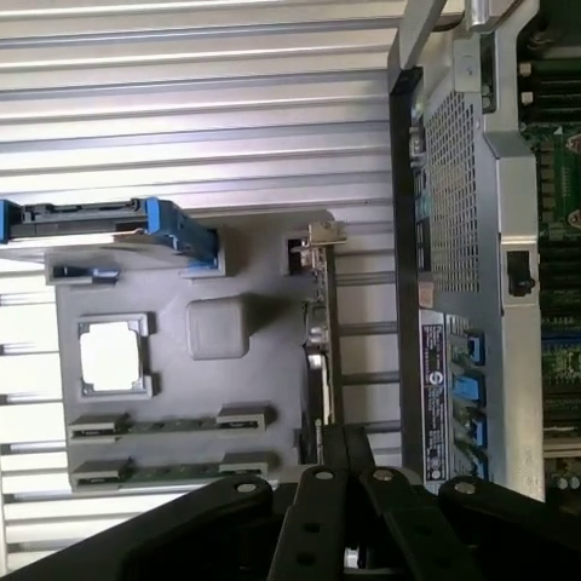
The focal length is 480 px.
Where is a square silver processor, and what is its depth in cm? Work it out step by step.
Pixel: (109, 338)
Opposite edges: (112, 314), (117, 399)
Apparent size = sqrt((117 - 112)**2 + (399 - 314)**2) = 85 px
Physical size ~ 6.4 cm
Depth = focal length * physical size / apparent size = 480 * 6.4 / 85 = 36.1 cm
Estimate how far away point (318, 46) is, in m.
0.373
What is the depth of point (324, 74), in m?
0.374
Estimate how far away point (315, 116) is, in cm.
37.4
